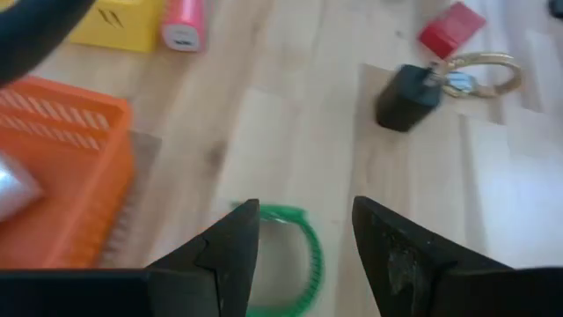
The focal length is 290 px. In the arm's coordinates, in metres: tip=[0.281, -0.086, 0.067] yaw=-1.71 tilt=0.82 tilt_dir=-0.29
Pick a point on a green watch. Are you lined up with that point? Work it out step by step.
Green watch: pixel (298, 251)
Spot straight below the gripper: (280, 246)
Gap right in the picture ≈ 0.012 m
Gap up in the picture ≈ -0.003 m
Picture right, in the arm's axes = (cos(yaw), sin(yaw)) = (cos(-1.71), sin(-1.71)) = (-0.139, -0.990)
Picture up, in the arm's axes = (-sin(yaw), cos(yaw)) = (0.990, -0.139)
Move = gap right × picture right + gap up × picture up = 0.012 × (-0.139, -0.990) + (-0.003) × (0.990, -0.139) = (-0.005, -0.011) m
New position = tip + move = (0.281, -0.086) + (-0.005, -0.011) = (0.276, -0.097) m
Distance to move = √((-0.005)² + (-0.011)²) = 0.012 m
Lined up (within 0.02 m)? 0.012 < 0.02, so yes
